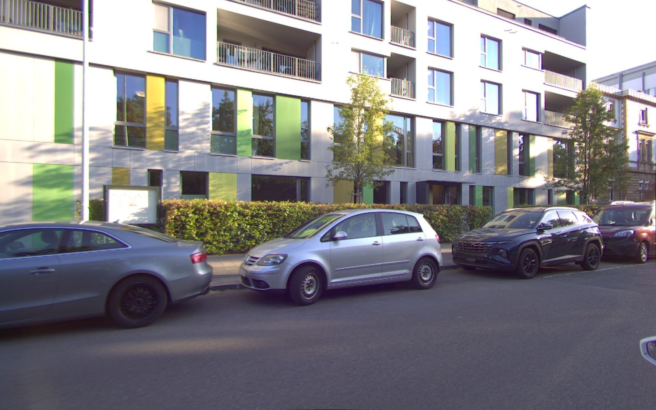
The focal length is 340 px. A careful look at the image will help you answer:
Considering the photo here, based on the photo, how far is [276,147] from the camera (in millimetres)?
15944

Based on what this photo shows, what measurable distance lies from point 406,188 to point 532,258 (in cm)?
1166

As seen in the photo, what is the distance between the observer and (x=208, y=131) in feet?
48.5

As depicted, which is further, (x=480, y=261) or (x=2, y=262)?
(x=480, y=261)

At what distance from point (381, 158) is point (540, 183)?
53.9 feet

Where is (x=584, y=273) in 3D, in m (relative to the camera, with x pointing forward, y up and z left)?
(8.07, -1.52, -6.09)

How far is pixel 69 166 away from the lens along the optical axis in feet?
40.9

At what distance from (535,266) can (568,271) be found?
0.92 metres

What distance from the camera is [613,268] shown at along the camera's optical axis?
8.64 metres

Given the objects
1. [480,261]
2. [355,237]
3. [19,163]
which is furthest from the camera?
[19,163]

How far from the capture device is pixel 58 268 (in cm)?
403

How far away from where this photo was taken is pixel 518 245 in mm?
7638

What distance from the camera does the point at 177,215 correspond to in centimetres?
1076

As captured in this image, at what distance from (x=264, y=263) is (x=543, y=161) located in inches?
1028

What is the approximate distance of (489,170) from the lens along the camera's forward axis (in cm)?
2236

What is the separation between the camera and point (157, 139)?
13752 mm

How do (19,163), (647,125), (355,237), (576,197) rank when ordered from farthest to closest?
(647,125) > (576,197) > (19,163) > (355,237)

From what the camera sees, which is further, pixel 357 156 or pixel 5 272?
pixel 357 156

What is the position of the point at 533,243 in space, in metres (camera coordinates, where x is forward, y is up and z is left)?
(7.94, -0.81, -4.79)

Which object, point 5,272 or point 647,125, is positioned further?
point 647,125

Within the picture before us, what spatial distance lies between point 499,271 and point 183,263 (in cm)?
731

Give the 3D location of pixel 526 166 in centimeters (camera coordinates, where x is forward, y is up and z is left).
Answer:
(2408, 283, -1403)

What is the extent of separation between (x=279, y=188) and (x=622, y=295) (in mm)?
47401
